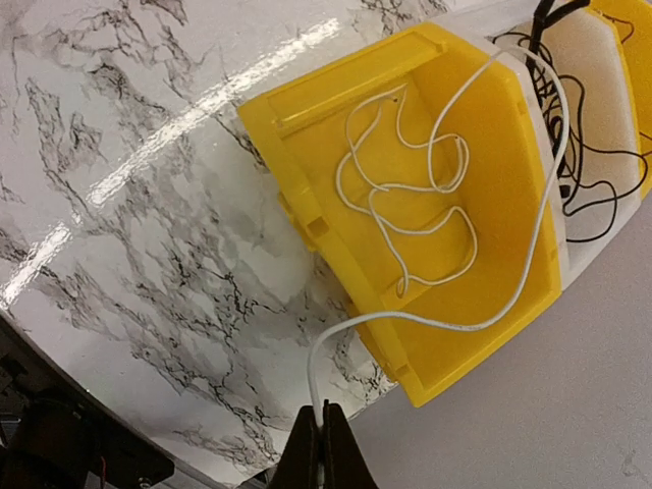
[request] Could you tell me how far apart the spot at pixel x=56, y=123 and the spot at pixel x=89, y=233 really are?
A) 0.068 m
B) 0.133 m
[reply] A)
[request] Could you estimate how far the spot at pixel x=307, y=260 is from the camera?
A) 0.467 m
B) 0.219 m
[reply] B)
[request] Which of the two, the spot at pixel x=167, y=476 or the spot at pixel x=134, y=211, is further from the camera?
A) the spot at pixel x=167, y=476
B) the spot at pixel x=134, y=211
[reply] A)
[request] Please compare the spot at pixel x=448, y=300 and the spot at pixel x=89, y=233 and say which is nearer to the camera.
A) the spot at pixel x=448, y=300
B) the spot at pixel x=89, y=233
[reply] B)
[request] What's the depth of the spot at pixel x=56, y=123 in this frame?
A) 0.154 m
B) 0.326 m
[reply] A)
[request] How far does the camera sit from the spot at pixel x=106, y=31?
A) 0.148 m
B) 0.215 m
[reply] A)
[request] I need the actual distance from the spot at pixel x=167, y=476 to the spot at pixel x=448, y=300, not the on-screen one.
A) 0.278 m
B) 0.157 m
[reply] A)
